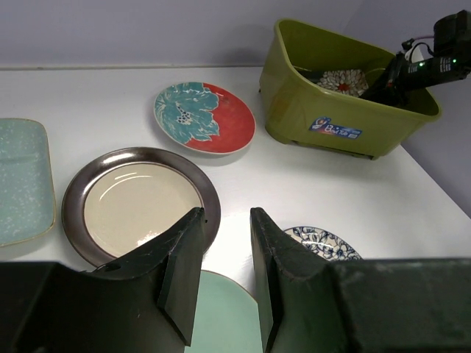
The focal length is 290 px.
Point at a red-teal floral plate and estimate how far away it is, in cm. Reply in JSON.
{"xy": [202, 115], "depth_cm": 60.8}
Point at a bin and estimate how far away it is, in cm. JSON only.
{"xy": [298, 106], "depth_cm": 55.7}
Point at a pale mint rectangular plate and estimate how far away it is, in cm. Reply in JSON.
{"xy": [26, 189], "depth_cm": 39.9}
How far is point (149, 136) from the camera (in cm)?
54.0
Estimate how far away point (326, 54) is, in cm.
73.3
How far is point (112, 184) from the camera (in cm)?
44.8
